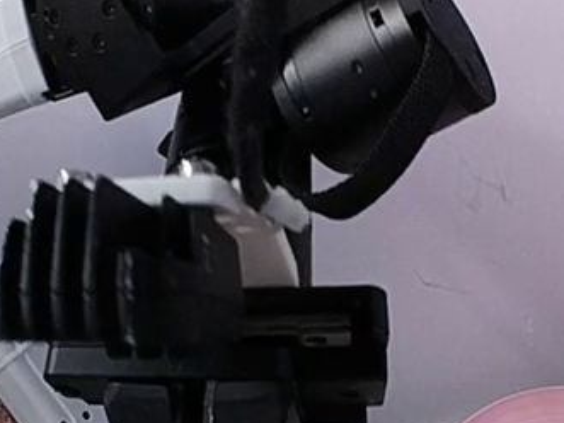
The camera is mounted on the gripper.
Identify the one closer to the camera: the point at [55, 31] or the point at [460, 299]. point at [55, 31]
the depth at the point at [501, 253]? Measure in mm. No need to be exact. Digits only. 519
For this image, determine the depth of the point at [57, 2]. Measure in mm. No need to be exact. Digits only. 196
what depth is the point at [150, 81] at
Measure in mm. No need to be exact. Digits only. 193
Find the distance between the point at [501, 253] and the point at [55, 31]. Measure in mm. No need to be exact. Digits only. 443
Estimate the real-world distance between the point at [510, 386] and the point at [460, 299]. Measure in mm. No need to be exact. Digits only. 120
